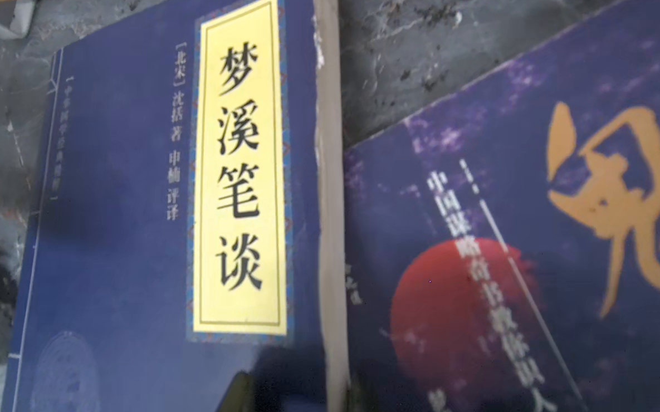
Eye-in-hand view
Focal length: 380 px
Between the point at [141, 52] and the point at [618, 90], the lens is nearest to the point at [618, 90].
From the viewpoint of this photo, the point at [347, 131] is 0.126 metres away.
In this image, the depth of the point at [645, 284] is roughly 0.087 metres.
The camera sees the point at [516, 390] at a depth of 0.092 metres.
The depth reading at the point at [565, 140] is 0.093 metres.
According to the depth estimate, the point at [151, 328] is 0.111 metres from the camera.
